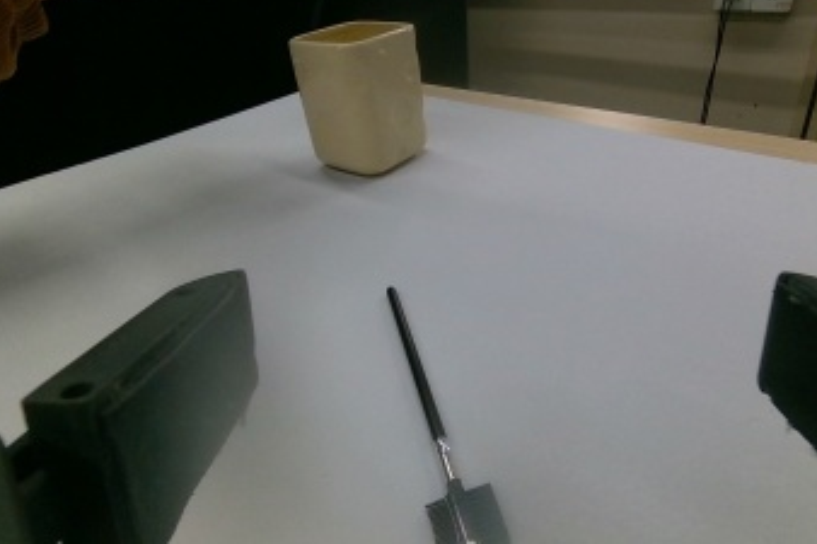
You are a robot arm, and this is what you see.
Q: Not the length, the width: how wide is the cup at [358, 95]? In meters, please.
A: Around 0.101 m across.
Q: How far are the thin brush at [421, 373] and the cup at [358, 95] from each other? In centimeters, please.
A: Roughly 24.4 cm in a straight line.
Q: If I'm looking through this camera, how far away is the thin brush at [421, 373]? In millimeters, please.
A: 244 mm from the camera.
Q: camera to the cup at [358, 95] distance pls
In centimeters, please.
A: About 40.2 cm from the camera.
